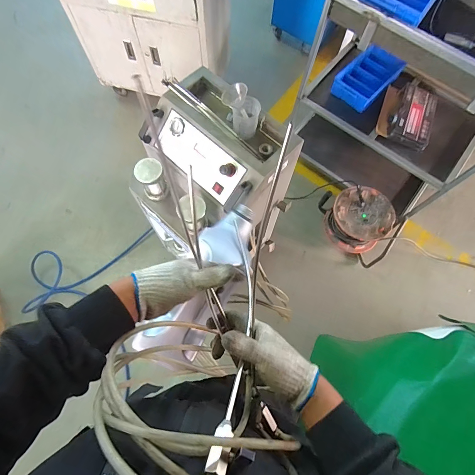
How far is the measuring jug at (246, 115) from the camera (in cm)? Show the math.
Endpoints: (250, 95), (242, 140)
True size ≈ 12.6 cm
Apparent size = sqrt((250 - 242)^2 + (140 - 95)^2) = 46 px
Focal length ≈ 310 px
Depth = focal length * true size / apparent size = 310 * 12.6 / 46 = 84.9 cm
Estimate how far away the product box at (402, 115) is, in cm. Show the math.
Endpoints: (418, 81), (398, 143)
True size ≈ 30.6 cm
Apparent size = sqrt((418 - 398)^2 + (143 - 81)^2) = 65 px
Depth = focal length * true size / apparent size = 310 * 30.6 / 65 = 145.9 cm
